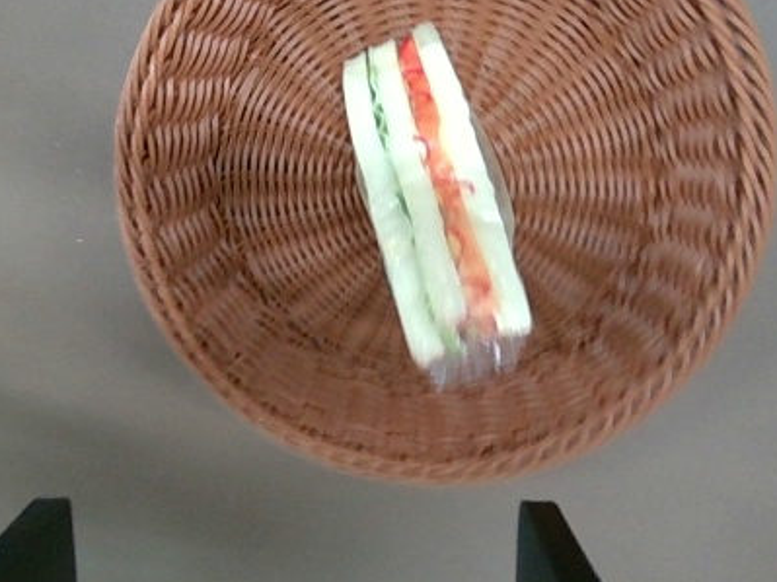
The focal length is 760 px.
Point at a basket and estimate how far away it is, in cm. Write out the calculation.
Location: (600, 39)
Edge pixels: (117, 157), (776, 157)
Size in pixels = 776 − 117 = 659 px
Real size ≈ 28.9 cm
Distance = focal length × real size / size in pixels = 760 × 28.9 / 659 = 33.3 cm
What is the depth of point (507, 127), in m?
0.360
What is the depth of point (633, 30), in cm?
34.6
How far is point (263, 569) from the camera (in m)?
0.470
